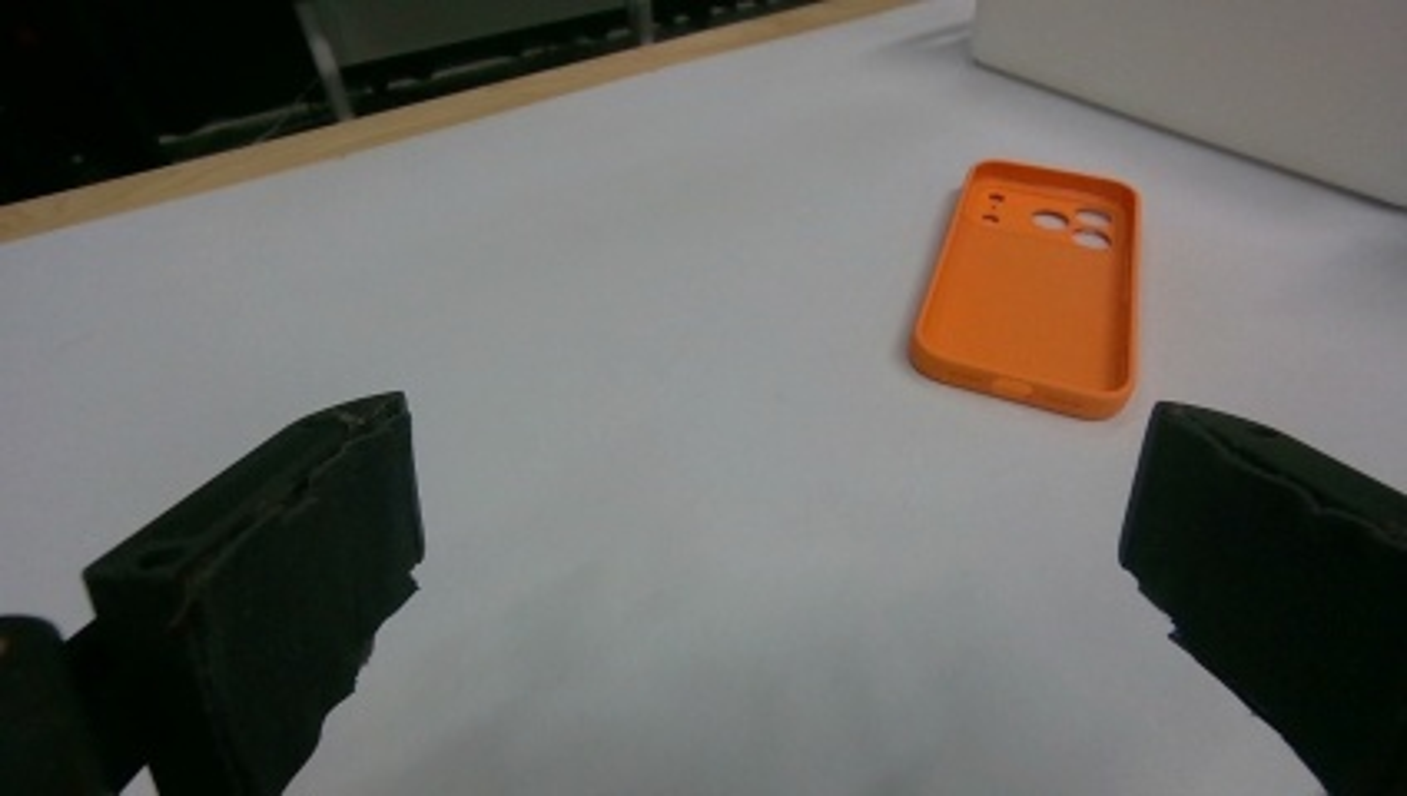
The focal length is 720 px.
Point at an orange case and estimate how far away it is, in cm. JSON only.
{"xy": [1027, 316], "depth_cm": 28.0}
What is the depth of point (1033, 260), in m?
0.307
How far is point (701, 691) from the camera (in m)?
0.178
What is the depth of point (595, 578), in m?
0.201
